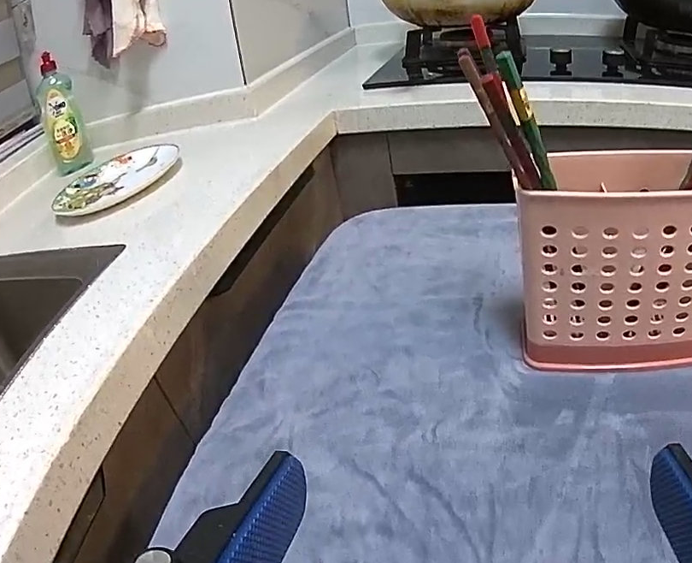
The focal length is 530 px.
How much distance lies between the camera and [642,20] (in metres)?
0.79

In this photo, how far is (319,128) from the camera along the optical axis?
74.5 cm

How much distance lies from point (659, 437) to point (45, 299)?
57.4 centimetres

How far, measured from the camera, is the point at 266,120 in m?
0.81

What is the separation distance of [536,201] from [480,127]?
19.62 inches

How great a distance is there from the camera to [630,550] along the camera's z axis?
0.23 m

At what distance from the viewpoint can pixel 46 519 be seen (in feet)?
0.93

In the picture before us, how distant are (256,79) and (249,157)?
0.805 ft

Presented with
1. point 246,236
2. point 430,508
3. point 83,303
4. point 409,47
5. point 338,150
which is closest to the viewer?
point 430,508

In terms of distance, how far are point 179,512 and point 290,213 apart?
43.2 centimetres

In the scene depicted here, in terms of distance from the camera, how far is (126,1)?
0.71 meters

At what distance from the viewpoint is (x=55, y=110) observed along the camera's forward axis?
2.627 feet

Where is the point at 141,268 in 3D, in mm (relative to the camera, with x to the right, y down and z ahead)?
(-200, -14, 483)

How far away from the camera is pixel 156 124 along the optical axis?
2.903 feet

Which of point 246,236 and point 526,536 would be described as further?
point 246,236

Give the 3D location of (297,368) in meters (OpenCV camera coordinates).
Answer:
(-0.041, 0.070, 0.428)

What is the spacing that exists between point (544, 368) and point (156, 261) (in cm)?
36.1

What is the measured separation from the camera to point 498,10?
81.2 centimetres

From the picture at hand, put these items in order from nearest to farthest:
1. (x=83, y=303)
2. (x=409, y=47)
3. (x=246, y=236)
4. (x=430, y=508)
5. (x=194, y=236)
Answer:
(x=430, y=508)
(x=83, y=303)
(x=194, y=236)
(x=246, y=236)
(x=409, y=47)

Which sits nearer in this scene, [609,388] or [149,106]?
[609,388]

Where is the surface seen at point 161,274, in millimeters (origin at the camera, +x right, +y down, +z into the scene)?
(-172, -8, 464)

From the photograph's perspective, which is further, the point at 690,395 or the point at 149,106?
the point at 149,106

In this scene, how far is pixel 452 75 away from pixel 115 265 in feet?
2.06
